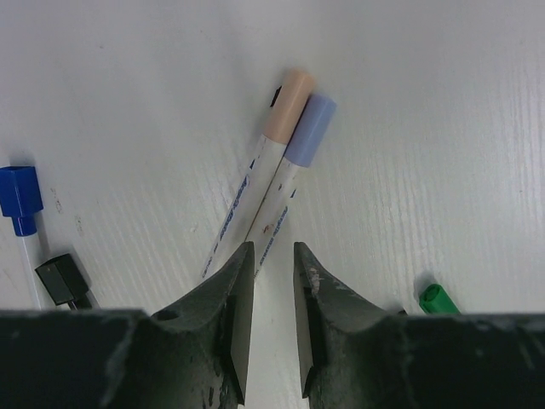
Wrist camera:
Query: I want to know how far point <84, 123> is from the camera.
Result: Around 15.3 centimetres.
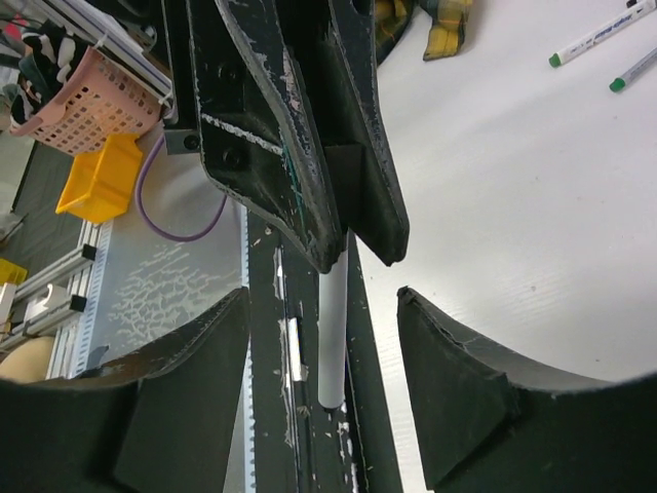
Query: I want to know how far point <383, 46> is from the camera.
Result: Around 53.7 centimetres.
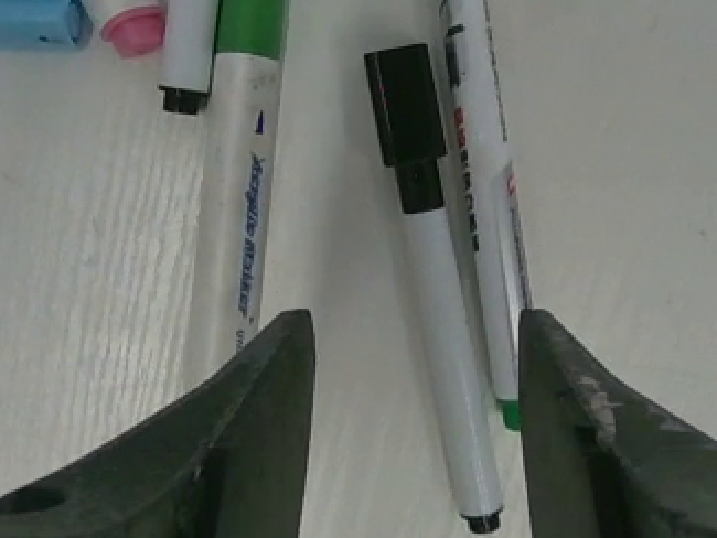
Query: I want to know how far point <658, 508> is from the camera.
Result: Around 6.8 centimetres.
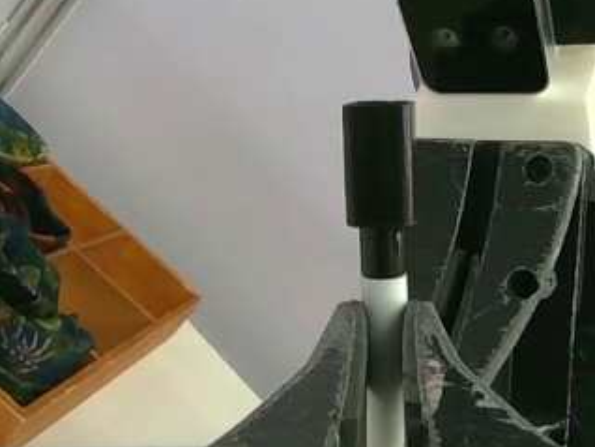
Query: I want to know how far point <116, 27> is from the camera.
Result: Around 81.3 centimetres.
